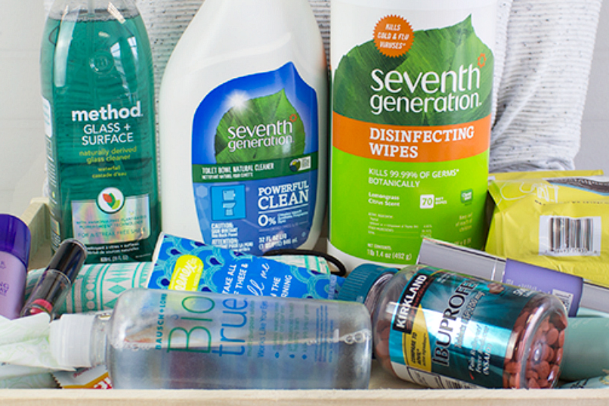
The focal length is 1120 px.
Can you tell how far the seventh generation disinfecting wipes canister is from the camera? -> 77.6 cm
